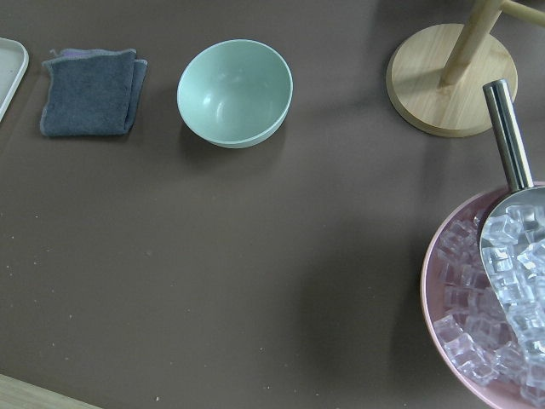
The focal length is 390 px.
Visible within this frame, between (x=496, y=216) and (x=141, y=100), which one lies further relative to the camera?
(x=141, y=100)

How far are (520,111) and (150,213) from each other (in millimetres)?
451

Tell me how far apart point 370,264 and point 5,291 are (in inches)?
17.27

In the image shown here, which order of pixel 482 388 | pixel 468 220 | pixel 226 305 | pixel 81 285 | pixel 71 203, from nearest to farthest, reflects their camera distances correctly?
pixel 482 388 < pixel 468 220 < pixel 226 305 < pixel 81 285 < pixel 71 203

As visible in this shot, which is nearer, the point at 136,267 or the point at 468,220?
the point at 468,220

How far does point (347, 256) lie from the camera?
436 mm

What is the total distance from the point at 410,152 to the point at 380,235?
104mm

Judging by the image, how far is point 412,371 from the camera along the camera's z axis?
398mm

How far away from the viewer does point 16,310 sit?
1.546ft

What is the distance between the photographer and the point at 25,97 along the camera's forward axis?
0.550 metres

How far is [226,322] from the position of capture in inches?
17.13

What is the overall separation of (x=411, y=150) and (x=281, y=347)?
26.6 centimetres

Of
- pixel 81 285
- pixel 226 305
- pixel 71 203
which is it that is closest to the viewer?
pixel 226 305

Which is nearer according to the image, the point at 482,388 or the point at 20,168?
the point at 482,388

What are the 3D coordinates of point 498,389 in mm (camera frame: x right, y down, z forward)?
(189, 157, 329)

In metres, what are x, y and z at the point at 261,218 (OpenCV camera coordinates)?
(-0.015, 0.018, 0.460)

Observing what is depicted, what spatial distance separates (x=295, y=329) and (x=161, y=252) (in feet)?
0.589

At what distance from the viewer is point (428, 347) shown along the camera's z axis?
0.402 meters

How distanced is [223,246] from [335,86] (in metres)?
0.240

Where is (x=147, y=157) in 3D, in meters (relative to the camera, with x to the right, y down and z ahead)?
(-0.160, -0.058, 0.500)

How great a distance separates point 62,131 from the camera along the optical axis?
513 millimetres

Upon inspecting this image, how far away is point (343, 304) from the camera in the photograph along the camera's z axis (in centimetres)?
42.4

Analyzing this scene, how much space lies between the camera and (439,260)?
36.9cm
